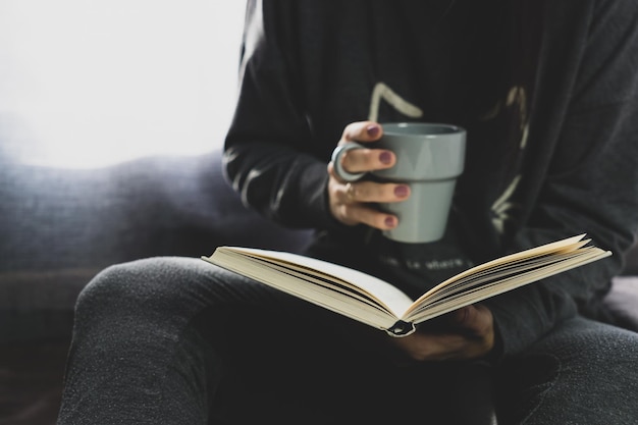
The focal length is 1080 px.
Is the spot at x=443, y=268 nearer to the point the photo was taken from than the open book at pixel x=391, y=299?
nope
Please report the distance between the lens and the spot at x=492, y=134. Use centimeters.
93.9 cm
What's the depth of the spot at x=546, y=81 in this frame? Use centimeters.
91.0 cm
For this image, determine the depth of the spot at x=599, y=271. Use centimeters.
91.1 cm
